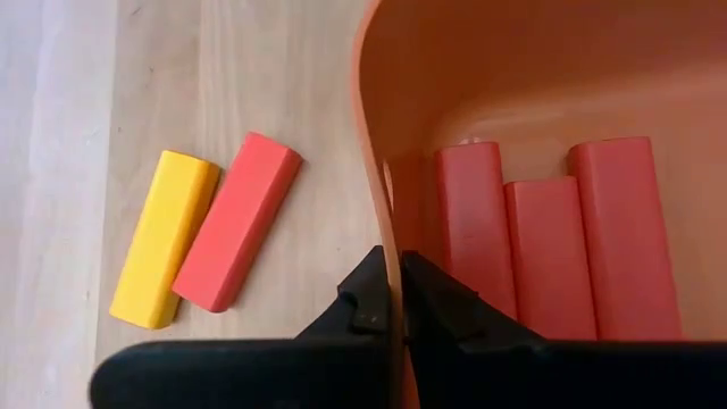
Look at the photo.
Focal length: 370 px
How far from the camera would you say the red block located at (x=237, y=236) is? About 15.0 centimetres.
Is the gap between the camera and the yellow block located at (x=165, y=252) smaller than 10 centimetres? no
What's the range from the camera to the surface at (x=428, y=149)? The surface at (x=428, y=149) sits about 14.3 centimetres away.
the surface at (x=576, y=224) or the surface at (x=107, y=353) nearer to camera I'd say the surface at (x=576, y=224).
